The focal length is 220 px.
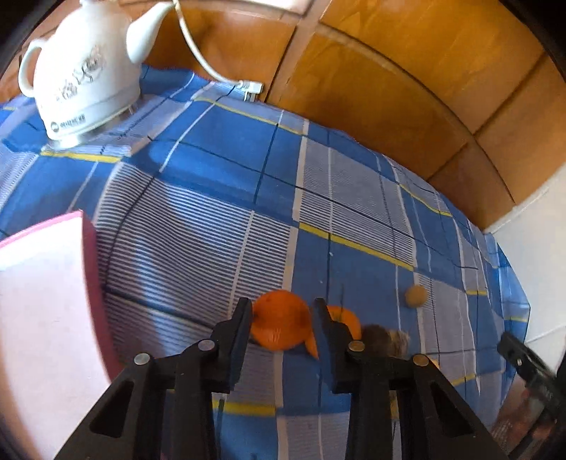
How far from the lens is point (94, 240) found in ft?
0.365

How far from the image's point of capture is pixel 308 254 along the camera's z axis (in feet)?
0.623

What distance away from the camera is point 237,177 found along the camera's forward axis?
0.196 meters

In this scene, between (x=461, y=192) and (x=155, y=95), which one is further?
(x=461, y=192)

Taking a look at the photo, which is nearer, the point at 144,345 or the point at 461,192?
the point at 144,345

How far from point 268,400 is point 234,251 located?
11.2cm

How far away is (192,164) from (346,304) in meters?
0.190

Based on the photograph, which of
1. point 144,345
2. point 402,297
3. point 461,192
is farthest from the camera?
point 461,192

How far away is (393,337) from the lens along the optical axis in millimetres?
153

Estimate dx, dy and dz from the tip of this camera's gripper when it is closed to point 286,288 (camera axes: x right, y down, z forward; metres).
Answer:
(0.004, -0.002, 0.038)

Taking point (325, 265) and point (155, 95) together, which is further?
point (155, 95)

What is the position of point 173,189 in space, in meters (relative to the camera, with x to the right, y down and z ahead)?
(-0.092, -0.048, 0.164)

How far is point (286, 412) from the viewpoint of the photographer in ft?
0.384

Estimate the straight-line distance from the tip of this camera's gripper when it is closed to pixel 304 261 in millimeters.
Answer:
63

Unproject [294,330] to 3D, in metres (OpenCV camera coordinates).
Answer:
(0.008, 0.051, 0.126)

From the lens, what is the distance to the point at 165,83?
0.237 m

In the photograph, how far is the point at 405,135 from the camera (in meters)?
0.324

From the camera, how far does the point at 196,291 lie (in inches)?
5.38

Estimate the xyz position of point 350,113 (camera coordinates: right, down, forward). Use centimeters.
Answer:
(12.1, -23.0, 31.2)

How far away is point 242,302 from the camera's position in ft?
0.358

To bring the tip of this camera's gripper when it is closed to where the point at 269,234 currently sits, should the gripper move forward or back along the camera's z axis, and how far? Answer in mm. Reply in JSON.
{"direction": "forward", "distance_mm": 53}

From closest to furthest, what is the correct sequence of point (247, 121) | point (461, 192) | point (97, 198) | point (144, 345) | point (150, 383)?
point (150, 383) → point (144, 345) → point (97, 198) → point (247, 121) → point (461, 192)

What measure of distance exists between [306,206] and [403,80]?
0.944ft

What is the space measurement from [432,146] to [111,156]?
1.685ft

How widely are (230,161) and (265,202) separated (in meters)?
0.058

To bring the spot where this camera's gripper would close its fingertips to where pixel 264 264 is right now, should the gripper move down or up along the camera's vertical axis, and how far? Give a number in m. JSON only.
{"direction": "up", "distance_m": 0.020}

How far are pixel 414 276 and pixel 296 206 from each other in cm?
17.3
